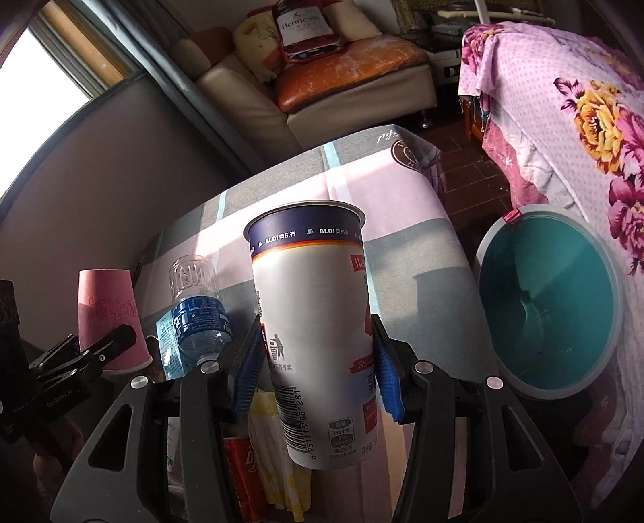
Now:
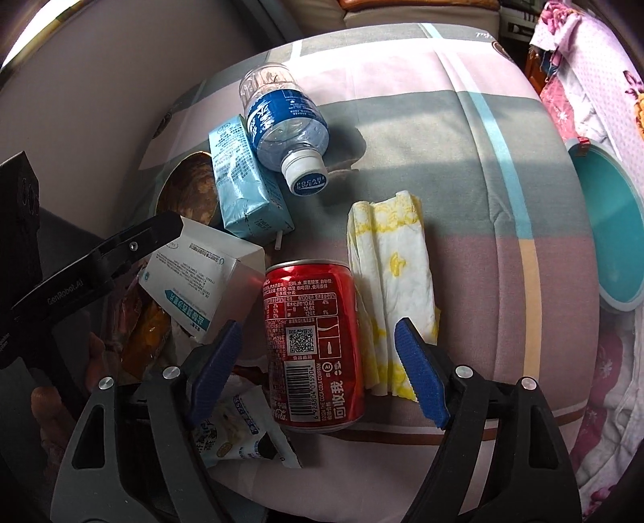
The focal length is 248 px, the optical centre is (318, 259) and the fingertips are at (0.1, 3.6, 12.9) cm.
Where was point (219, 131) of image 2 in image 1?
[161, 325]
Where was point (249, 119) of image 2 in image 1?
[174, 322]
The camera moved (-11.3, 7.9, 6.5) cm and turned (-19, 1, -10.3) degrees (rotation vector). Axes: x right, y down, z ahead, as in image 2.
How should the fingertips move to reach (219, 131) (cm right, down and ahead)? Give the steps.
In image 1: (161, 325)
Lens distortion: too large to triangulate
Depth by eye: about 19.7 cm
Right of the camera: about -9.2 cm
Down from the camera: about -12.0 cm
From the fingertips = (right, down, depth) - fingertips = (-9.2, -12.0, 19.7) - (0.1, 3.6, 12.9) = (-9.3, -15.6, 6.8) cm
Between the fingers? no
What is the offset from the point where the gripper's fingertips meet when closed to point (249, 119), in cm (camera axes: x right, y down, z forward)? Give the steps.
In image 1: (174, 322)
Lens distortion: too large to triangulate
Depth by eye: about 17.7 cm
Right of the camera: about -5.7 cm
Down from the camera: about -11.6 cm
From the fingertips = (right, down, depth) - fingertips = (-5.7, -11.6, 17.7) - (0.1, 3.6, 12.9) = (-5.8, -15.2, 4.8) cm
Between the fingers? no
